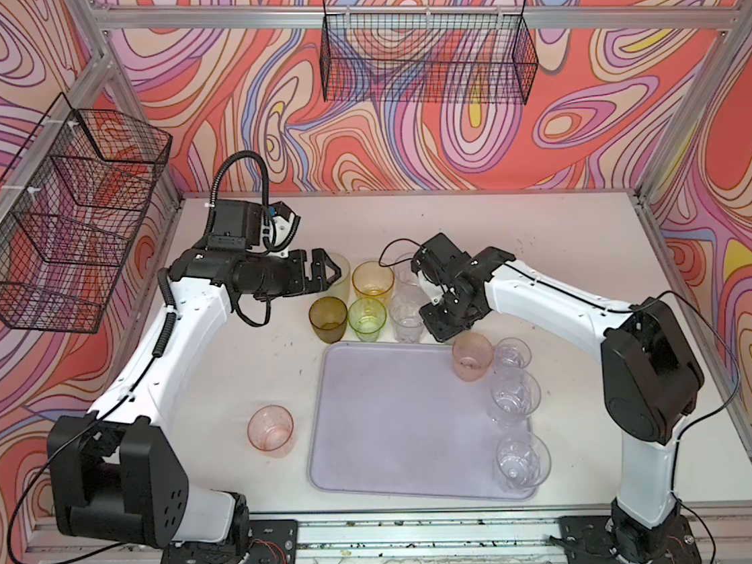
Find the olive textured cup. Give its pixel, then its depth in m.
(328, 314), 0.975 m
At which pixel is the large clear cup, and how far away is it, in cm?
(522, 463), 82.5 cm
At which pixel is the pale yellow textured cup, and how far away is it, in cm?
(341, 288), 94.5 cm
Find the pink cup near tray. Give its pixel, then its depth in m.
(270, 429), 0.861 m
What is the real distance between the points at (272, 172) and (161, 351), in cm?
79.2
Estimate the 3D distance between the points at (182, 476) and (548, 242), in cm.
90.1
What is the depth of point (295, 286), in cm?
72.8
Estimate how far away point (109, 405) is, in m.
0.436
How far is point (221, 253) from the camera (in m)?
0.593
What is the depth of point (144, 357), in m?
0.474
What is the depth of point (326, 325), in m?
0.981
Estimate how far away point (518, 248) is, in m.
1.127
